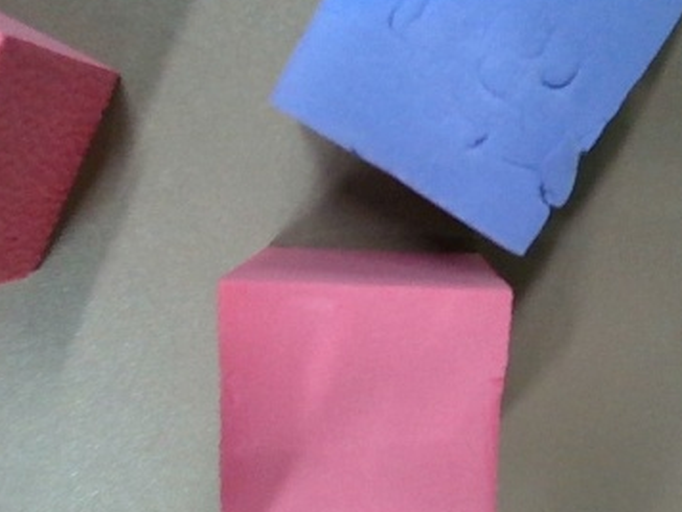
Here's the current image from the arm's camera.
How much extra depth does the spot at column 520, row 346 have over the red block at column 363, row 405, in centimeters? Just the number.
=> 5
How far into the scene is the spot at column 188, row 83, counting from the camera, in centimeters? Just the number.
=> 20
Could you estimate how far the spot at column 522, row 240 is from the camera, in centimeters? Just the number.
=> 15
